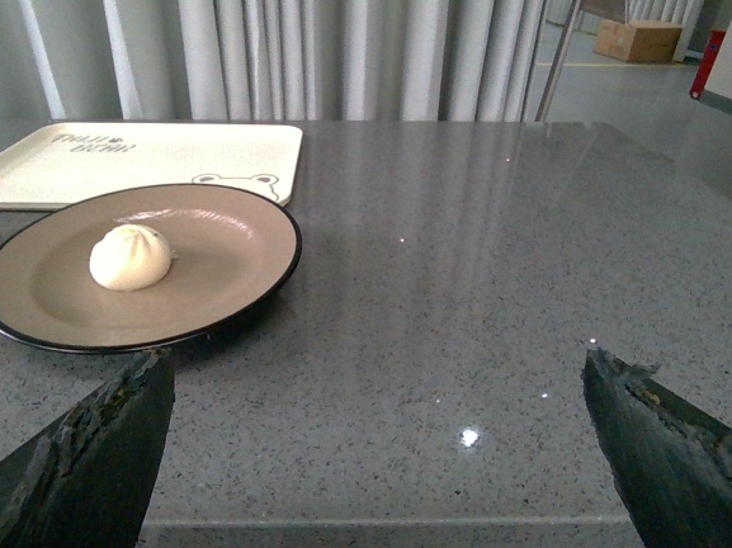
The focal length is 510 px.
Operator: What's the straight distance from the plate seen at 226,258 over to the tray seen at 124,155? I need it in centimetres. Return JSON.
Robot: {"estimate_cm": 34.3}
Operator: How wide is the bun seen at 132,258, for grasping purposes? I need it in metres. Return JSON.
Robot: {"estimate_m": 0.057}
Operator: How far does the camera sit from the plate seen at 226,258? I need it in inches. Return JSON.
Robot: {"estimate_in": 16.0}
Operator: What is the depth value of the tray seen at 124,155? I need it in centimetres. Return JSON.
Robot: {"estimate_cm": 66.4}
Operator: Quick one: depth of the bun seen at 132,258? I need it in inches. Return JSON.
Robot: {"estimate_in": 14.1}
